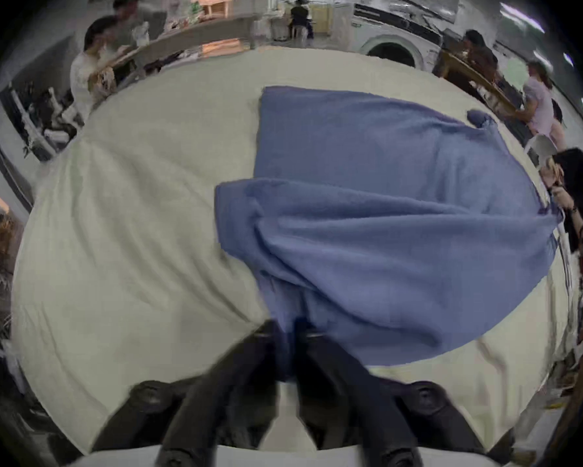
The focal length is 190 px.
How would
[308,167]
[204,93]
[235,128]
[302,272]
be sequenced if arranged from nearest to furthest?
[302,272] → [308,167] → [235,128] → [204,93]

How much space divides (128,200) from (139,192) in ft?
0.05

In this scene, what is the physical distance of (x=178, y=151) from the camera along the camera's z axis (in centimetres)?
17.0

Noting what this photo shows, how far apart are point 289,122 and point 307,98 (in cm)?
4.9

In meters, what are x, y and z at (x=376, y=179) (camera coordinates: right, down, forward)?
(0.075, -0.048, 0.151)

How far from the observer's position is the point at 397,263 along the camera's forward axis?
4.77 inches

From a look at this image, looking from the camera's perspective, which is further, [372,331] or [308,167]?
[308,167]

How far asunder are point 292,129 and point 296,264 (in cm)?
13.3

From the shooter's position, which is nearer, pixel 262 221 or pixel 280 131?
pixel 262 221

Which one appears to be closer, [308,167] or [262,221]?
[262,221]

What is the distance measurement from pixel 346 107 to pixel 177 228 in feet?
0.71

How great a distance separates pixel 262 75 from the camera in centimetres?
27.8

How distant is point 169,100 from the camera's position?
9.90 inches

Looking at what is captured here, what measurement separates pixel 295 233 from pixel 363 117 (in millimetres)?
159

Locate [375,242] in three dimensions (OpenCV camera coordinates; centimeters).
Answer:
(6.1, 0.6, 12.6)

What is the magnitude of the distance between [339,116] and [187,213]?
0.593 ft

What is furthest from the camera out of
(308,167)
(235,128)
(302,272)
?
(235,128)

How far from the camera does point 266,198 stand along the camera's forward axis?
131 millimetres

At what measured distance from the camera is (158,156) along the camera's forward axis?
6.65 inches

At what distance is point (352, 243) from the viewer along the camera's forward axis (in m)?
0.13

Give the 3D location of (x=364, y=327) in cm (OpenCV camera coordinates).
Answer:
(5.3, 6.7, 11.6)

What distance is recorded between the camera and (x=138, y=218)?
0.13m

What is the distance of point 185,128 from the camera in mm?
191
